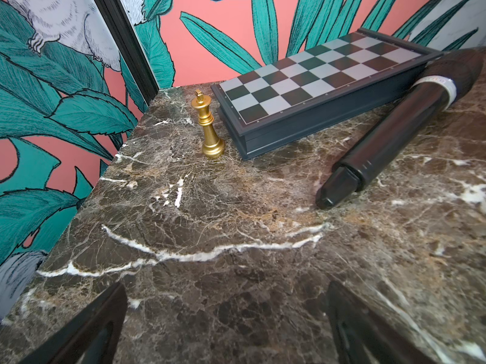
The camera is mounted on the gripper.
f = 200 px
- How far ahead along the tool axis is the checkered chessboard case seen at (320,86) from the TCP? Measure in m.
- 0.200 meters
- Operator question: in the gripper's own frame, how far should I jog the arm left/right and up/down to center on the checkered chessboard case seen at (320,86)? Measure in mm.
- right: 116 millimeters, then up: 68 millimeters
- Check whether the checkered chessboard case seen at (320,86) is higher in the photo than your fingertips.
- yes
